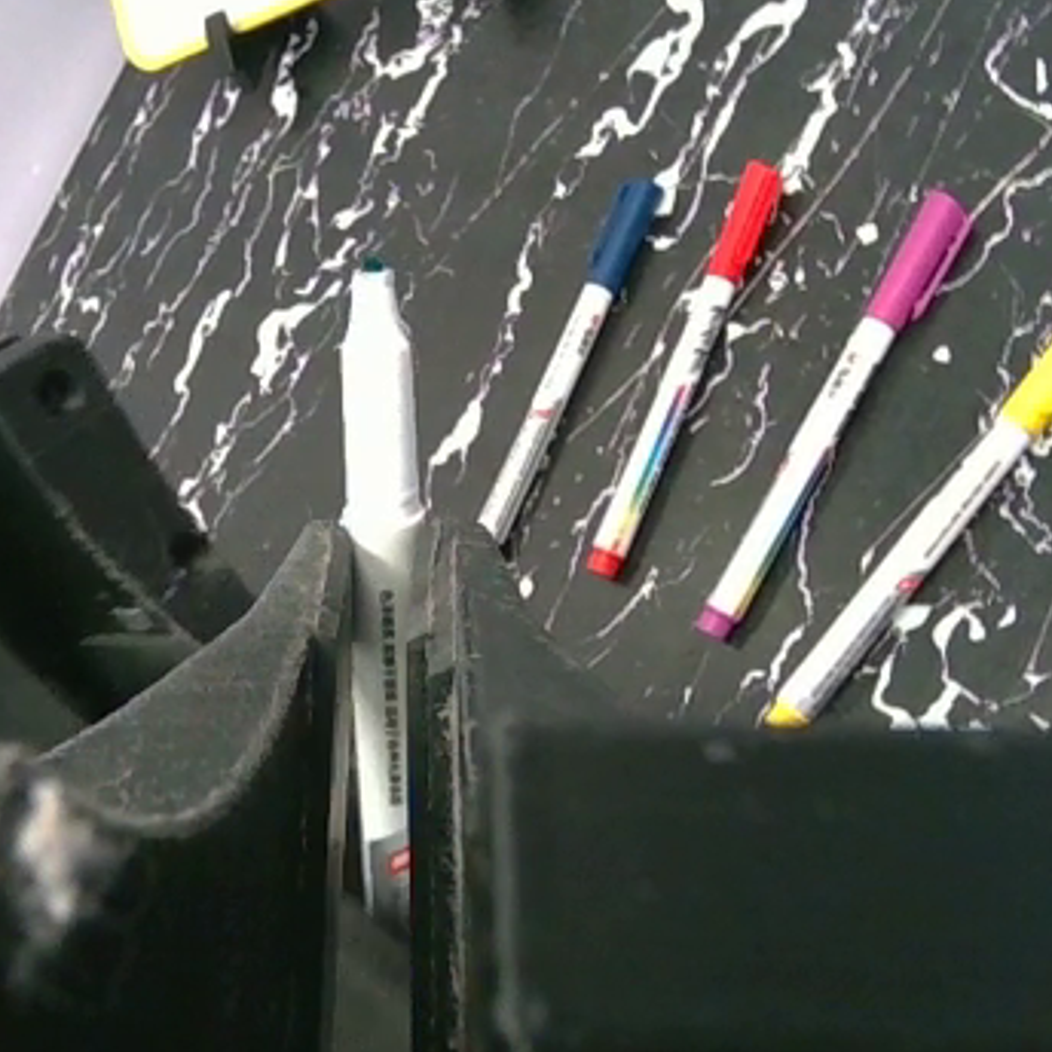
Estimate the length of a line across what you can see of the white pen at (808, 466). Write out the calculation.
Physical size: about 13.7 cm
Endpoints: (715, 635), (953, 204)
Size in the image = sqrt((953 - 715)^2 + (635 - 204)^2) = 492 px
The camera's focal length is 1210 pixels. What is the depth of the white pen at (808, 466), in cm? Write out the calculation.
Depth = focal length * physical size / size in the image = 1210 * 13.7 / 492 = 33.7 cm
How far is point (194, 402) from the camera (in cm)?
54.2
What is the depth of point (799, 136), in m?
0.390
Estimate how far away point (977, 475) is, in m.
0.303
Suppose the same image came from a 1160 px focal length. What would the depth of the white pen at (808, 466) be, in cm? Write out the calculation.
Depth = focal length * physical size / size in the image = 1160 * 13.7 / 492 = 32.3 cm
